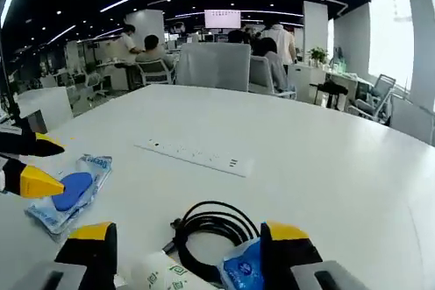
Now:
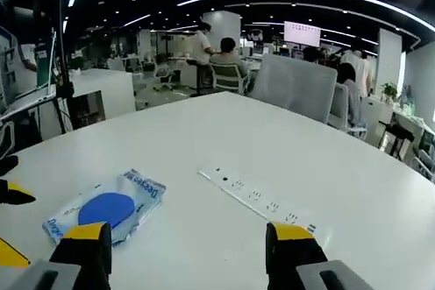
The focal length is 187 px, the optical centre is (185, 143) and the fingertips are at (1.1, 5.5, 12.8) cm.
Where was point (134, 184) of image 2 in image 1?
[88, 163]
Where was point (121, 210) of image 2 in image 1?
[83, 183]
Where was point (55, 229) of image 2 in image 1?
[37, 211]
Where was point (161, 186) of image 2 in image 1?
[108, 158]
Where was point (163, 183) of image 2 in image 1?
[109, 155]
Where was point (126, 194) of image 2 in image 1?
[84, 171]
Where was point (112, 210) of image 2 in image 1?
[77, 185]
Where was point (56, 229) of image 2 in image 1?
[38, 211]
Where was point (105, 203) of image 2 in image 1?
[70, 182]
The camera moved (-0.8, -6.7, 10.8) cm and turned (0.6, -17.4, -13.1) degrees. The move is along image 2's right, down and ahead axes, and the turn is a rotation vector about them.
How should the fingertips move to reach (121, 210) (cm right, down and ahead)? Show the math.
Match in image 1: (83, 183)
Lens distortion: too large to triangulate
Estimated depth: about 29.1 cm
Right of the camera: about -10.9 cm
Down from the camera: about 11.5 cm
From the fingertips = (right, down, depth) - fingertips = (-10.9, 11.5, 29.1) - (1.1, 5.5, 12.8) = (-12.0, 6.0, 16.3) cm
Between the fingers? no
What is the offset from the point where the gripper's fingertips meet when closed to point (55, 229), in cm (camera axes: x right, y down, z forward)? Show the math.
Match in image 1: (37, 211)
Lens distortion: too large to triangulate
Estimated depth: about 22.9 cm
Right of the camera: about -21.4 cm
Down from the camera: about 14.2 cm
From the fingertips = (right, down, depth) - fingertips = (-21.4, 14.2, 22.9) - (1.1, 5.5, 12.8) = (-22.5, 8.7, 10.1) cm
Between the fingers? no
